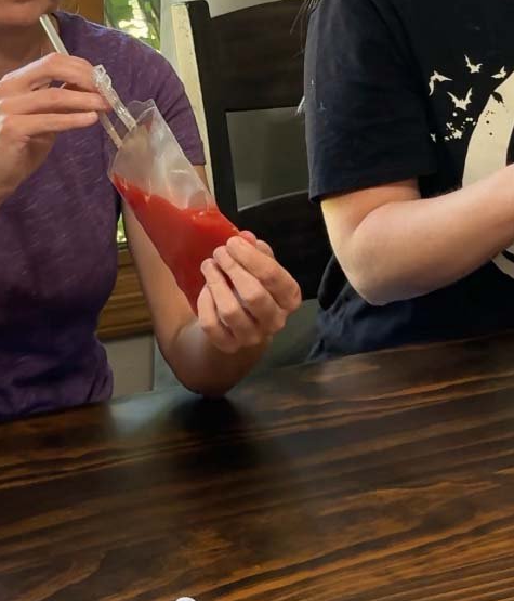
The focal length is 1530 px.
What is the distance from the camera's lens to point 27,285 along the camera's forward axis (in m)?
1.41

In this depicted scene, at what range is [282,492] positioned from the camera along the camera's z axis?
3.47ft

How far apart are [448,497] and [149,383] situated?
138 centimetres

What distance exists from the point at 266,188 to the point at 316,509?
47.3 inches

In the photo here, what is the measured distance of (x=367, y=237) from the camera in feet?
4.98

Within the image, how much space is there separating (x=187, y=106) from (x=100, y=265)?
7.3 inches

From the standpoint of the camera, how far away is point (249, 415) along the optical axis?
1.19m

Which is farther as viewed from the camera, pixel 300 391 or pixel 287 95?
pixel 287 95

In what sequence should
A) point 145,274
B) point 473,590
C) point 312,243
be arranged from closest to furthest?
point 473,590
point 145,274
point 312,243

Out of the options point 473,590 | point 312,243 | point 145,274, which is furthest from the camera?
point 312,243

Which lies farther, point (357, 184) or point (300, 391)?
point (357, 184)

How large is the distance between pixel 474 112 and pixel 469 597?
2.60 feet

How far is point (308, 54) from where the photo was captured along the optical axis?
65.6 inches

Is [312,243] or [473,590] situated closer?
[473,590]

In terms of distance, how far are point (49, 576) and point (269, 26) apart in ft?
3.61

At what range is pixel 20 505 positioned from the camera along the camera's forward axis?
3.38 ft

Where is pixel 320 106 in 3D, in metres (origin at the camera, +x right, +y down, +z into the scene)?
(0.07, -0.20, 1.60)

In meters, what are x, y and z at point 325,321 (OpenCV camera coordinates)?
(0.08, 0.02, 1.73)

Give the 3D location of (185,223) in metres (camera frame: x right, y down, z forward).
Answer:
(-0.05, -0.06, 1.16)

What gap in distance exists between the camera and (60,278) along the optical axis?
1.43 metres

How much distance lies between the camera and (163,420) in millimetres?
1174

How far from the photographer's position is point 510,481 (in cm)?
108

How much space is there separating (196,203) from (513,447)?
297 mm
